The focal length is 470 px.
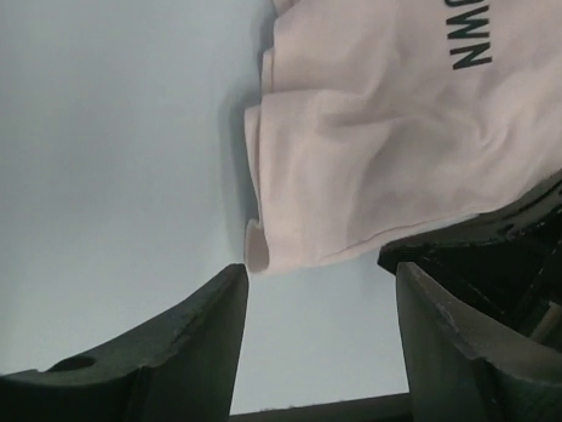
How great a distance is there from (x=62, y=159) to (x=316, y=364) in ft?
0.633

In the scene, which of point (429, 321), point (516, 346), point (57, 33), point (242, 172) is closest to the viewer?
point (516, 346)

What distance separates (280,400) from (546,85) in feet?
0.980

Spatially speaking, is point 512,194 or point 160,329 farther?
point 512,194

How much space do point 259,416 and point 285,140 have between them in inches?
6.60

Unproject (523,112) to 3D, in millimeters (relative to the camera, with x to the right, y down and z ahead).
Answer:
(184, -75, 335)

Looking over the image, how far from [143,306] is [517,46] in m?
0.301

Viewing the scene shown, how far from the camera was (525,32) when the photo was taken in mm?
317

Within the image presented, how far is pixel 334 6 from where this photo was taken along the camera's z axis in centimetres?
24.6

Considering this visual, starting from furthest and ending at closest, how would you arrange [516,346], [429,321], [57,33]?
[57,33] → [429,321] → [516,346]

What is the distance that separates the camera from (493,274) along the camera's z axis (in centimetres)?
20.7

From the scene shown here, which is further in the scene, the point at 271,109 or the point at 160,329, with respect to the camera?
the point at 271,109

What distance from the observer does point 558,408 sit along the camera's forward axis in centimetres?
4.3

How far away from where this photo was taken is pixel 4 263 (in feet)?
0.700

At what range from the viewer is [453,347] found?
80mm

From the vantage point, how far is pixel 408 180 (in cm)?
30.3

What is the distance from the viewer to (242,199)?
26.6 cm

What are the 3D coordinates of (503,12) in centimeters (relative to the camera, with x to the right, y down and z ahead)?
(15.6, -13.9, 31.0)

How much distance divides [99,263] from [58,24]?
0.110 metres

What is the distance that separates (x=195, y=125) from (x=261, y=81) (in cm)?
4.5

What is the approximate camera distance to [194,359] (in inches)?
3.50

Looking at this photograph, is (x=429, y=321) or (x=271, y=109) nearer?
(x=429, y=321)

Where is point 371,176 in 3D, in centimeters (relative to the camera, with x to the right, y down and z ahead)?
(5.6, -2.2, 28.5)
